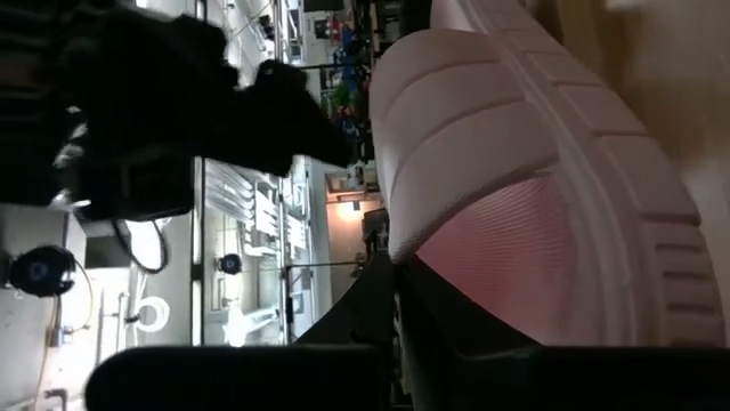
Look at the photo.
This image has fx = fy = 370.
1. Distance of point <315, 272> from the lens (m)? Round it. Number only.
4.5
2. Distance of point <61, 289> from the lens (m)? Round it. Number only.
2.2
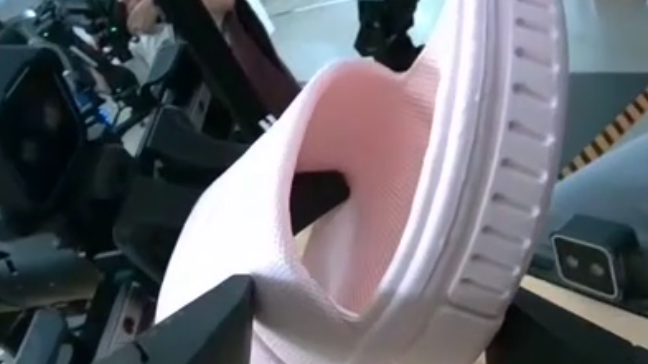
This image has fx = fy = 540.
3. Distance of point <442, 219> from the lens (m)? Round it. Number only.
0.1
4. Distance of point <498, 150> from the lens (m)? Round it. Number only.
0.1
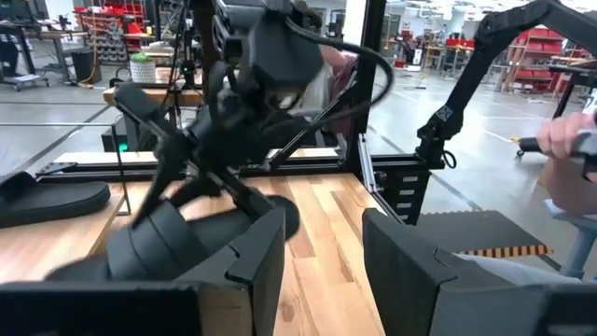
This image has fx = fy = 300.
5. Distance of point <531, 111> from the lens (m)? Round it. Number only.
5.2
6. Distance of point <505, 170> from the lens (m)? Round it. Number only.
3.3
